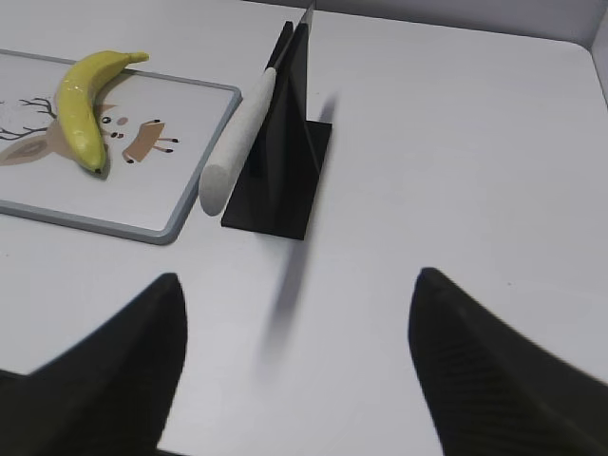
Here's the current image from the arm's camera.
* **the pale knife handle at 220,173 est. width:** 2.0 cm
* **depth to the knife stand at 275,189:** 39.8 cm
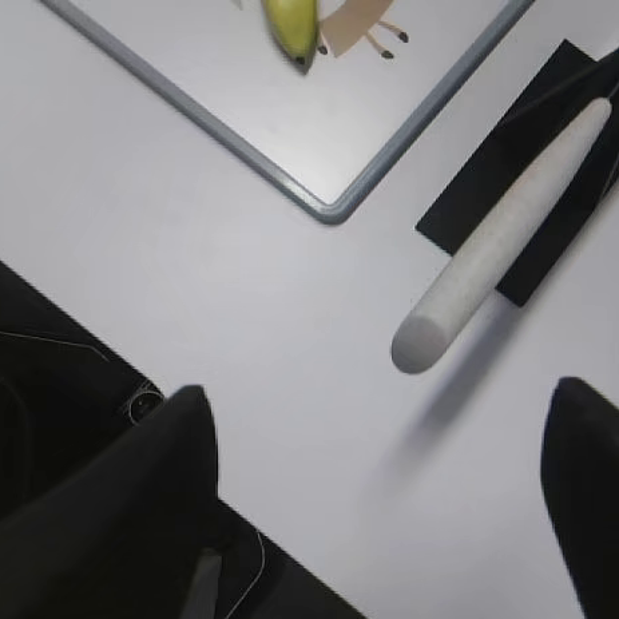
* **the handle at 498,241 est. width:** 1.8 cm
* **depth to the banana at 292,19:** 36.4 cm
